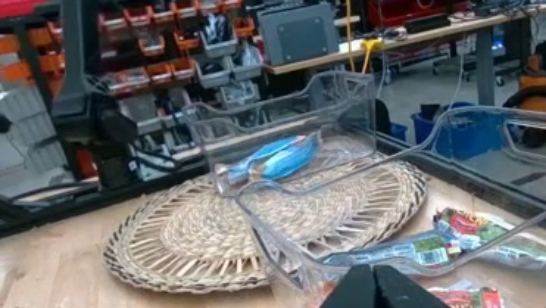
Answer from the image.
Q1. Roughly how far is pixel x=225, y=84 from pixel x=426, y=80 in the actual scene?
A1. 258 centimeters

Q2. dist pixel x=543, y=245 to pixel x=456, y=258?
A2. 9 centimeters

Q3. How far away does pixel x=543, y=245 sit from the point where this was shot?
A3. 35 centimeters

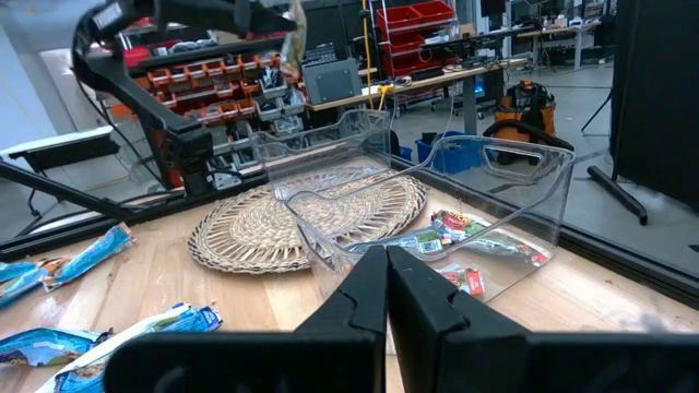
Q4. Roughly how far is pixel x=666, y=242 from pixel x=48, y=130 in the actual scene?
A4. 628 centimeters

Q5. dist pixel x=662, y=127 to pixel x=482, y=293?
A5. 227 centimeters

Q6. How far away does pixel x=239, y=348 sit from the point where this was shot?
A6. 4 centimeters

